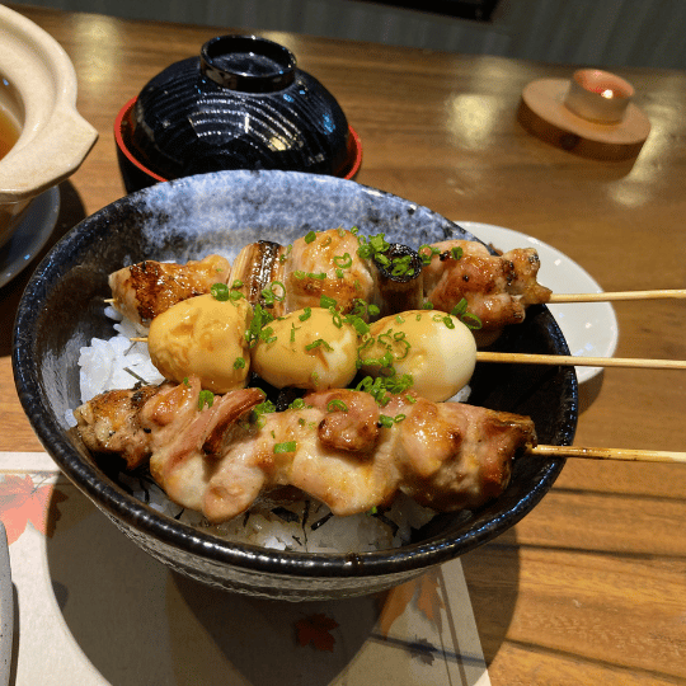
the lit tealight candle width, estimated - 3.8cm
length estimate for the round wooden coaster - 7.9cm
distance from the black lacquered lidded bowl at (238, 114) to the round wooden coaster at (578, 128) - 26.7cm
